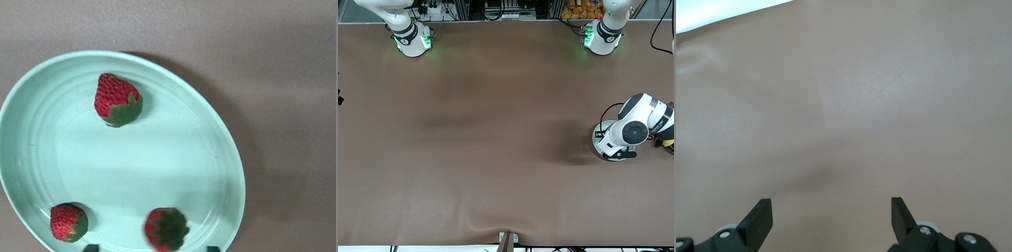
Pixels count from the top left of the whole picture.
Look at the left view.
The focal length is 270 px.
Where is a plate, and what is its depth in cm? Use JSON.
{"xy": [118, 170], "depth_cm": 22.4}
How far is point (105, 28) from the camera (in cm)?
18.2
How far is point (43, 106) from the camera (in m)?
0.207
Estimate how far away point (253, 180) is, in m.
0.206
